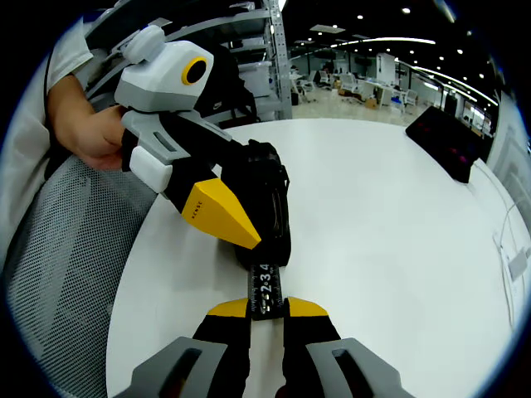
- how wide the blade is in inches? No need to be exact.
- roughly 1 in
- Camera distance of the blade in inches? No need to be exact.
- 5 in.
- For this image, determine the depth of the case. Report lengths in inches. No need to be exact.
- 5 in from the camera.
